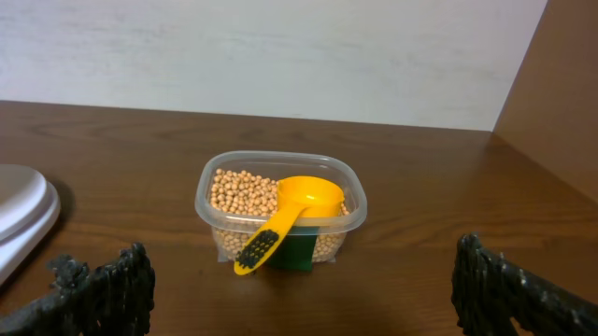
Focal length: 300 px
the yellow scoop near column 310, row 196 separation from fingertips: 21.4 cm
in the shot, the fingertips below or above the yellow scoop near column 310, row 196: below
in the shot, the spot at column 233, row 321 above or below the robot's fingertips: below
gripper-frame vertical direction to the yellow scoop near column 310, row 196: down
